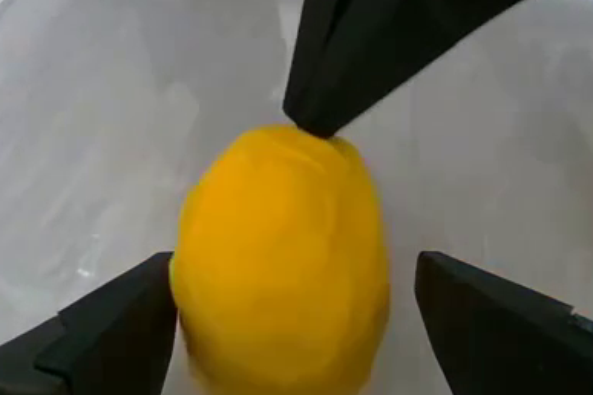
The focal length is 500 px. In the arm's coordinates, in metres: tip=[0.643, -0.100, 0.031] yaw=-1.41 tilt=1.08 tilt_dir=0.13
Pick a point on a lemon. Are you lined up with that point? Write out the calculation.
Lemon: pixel (284, 274)
Going straight down, the gripper lands at: (298, 282)
Gap right in the picture ~ -0.006 m
Gap up in the picture ~ -0.013 m
Picture right, in the arm's axes = (cos(yaw), sin(yaw)) = (cos(-1.41), sin(-1.41)) = (0.160, -0.987)
Picture up, in the arm's axes = (-sin(yaw), cos(yaw)) = (0.987, 0.160)
Move = gap right * picture right + gap up * picture up = -0.006 * (0.160, -0.987) + (-0.013) * (0.987, 0.160) = (-0.014, 0.004) m
New position = tip + move = (0.643, -0.100) + (-0.014, 0.004) = (0.629, -0.096) m
Distance to move = sqrt((-0.014)**2 + 0.004**2) = 0.015 m
Lined up (within 0.02 m)? 0.015 < 0.02, so yes
